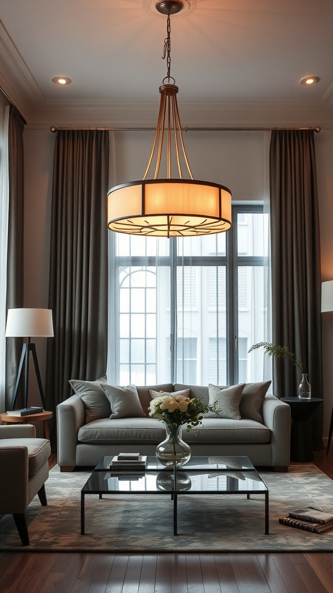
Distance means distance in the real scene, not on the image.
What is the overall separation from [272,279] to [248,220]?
74cm

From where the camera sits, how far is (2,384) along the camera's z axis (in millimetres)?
4945

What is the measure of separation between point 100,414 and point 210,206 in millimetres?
2682

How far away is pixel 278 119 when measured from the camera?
19.0ft

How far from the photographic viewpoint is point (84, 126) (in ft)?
19.0

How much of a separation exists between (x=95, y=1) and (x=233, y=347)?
343cm

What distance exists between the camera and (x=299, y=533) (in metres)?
3.24

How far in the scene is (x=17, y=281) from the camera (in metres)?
5.29

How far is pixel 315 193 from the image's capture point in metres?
5.64

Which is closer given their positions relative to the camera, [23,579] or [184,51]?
[23,579]

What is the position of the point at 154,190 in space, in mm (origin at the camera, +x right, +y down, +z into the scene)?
(-65, -552, 2869)

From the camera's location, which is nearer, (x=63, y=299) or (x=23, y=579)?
(x=23, y=579)

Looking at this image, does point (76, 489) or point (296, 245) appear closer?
point (76, 489)

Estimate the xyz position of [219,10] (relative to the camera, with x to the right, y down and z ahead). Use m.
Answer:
(0.38, -2.05, 3.96)

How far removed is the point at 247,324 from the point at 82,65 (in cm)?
296

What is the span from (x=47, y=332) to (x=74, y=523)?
1.94m

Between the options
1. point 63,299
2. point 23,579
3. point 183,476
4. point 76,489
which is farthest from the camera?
point 63,299

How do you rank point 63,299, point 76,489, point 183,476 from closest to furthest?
point 183,476
point 76,489
point 63,299

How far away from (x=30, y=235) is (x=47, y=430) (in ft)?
6.55

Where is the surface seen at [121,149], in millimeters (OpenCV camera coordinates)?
(-471, -1545, 5793)

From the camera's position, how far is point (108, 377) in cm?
562

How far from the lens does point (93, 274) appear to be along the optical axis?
5.55m

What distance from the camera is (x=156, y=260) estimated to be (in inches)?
226
